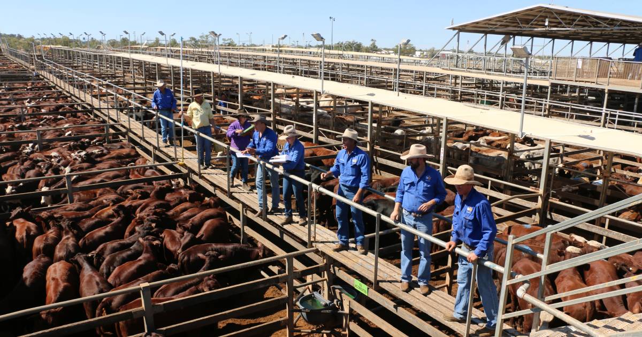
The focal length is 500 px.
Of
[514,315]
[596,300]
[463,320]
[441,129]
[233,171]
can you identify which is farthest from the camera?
[441,129]

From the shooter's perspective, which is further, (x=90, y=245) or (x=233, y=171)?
(x=233, y=171)

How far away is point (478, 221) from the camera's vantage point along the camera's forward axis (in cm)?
504

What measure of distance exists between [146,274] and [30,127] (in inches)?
534

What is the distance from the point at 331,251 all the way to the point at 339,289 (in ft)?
1.87

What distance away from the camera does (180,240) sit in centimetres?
862

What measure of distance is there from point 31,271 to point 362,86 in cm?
1222

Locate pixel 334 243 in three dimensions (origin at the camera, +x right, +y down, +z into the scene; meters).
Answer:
(0.21, 1.14, 7.57)

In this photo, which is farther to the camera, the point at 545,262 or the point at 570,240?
the point at 570,240

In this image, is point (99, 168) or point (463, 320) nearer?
point (463, 320)

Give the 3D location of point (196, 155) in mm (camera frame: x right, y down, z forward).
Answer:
(-3295, -346, 13141)

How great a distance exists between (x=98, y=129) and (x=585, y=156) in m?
16.2

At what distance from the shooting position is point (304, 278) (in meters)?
8.50

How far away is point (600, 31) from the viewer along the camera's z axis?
20734 millimetres

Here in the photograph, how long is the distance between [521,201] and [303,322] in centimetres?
499

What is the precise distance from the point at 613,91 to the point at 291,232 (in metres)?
19.8

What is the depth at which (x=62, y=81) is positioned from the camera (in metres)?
31.8

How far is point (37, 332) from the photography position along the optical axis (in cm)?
530

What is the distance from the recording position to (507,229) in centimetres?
863

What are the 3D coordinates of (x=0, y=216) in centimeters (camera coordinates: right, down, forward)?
(-623, 94, 968)

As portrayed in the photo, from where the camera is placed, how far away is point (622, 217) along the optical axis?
1076cm

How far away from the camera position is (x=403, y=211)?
20.2 ft

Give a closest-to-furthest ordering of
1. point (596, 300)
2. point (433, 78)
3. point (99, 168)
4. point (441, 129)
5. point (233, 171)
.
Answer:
point (596, 300) → point (233, 171) → point (99, 168) → point (441, 129) → point (433, 78)
